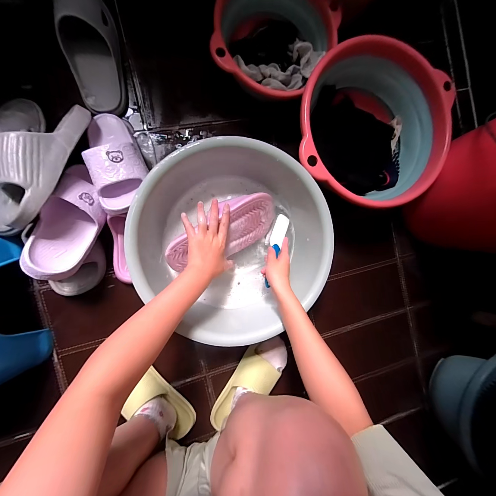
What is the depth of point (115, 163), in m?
0.406
